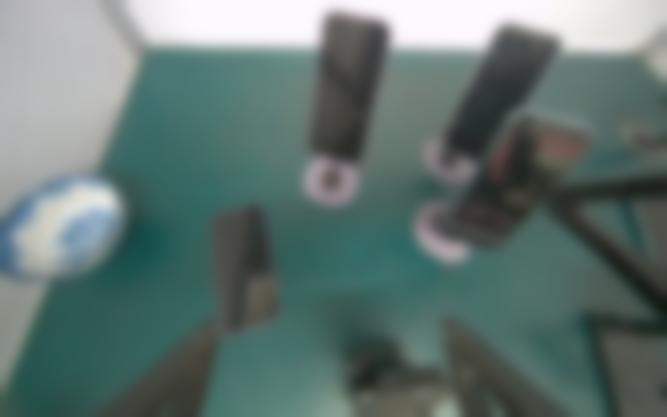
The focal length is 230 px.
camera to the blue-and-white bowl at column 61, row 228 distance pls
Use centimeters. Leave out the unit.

29.5

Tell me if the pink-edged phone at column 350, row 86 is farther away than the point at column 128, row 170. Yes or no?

no

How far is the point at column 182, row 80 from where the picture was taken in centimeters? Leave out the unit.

43.9

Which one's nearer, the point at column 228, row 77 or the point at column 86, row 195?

point at column 86, row 195

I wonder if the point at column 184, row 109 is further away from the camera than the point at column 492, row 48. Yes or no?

yes

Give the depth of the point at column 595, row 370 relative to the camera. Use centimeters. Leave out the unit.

27.0

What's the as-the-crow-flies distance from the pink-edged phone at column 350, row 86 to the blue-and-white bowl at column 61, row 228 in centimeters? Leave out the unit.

39.0

